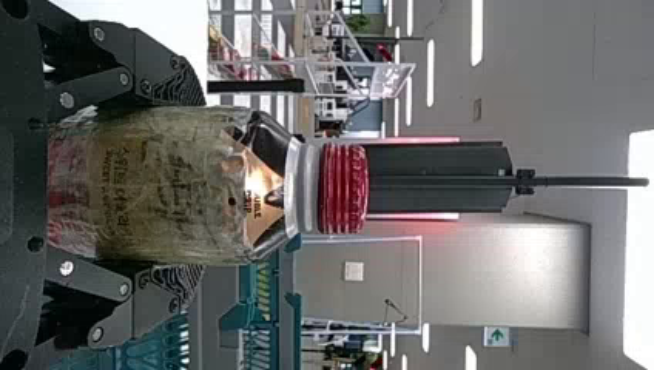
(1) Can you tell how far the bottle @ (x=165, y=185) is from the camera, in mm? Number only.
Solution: 125
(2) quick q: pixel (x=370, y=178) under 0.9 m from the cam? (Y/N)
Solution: N.
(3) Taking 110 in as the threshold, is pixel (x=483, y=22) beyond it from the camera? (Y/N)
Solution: Y.
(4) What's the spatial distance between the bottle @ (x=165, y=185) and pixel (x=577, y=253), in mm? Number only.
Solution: 2723
